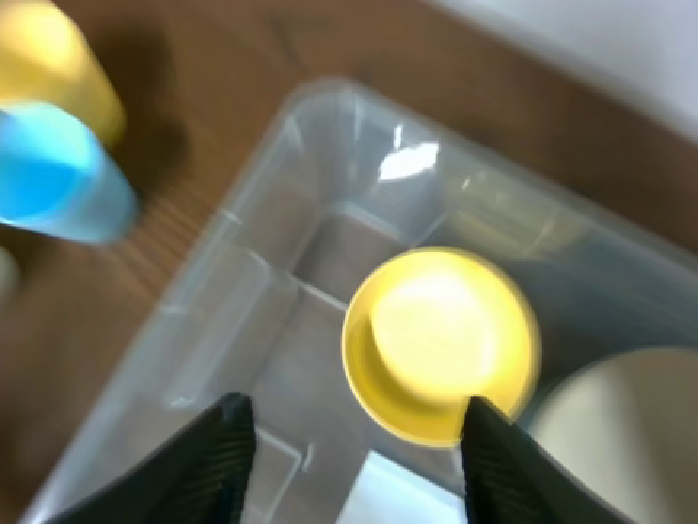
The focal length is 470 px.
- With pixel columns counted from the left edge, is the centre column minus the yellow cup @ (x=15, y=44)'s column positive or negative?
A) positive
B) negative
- A
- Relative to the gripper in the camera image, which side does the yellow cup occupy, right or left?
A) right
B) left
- B
